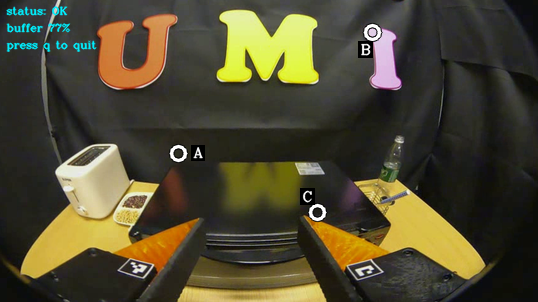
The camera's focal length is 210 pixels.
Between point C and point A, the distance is forty-nine centimetres.
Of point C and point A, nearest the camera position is point C.
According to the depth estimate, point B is fifty-three centimetres from the camera.
